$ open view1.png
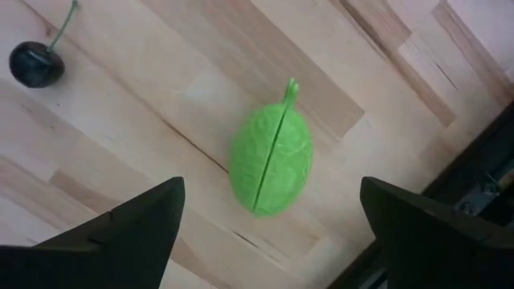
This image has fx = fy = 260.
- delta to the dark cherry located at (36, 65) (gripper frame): 13.0 centimetres left, 4.6 centimetres up, 5.1 centimetres forward
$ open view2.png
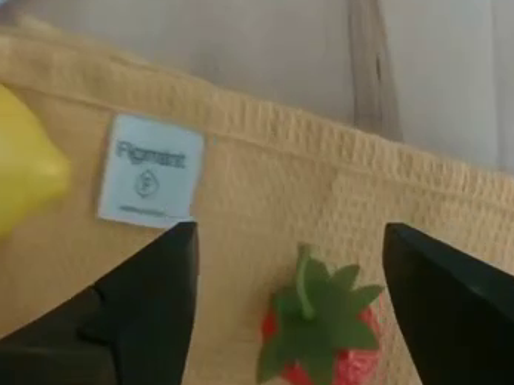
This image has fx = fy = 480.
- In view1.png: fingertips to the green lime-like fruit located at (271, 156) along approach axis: 3.3 centimetres
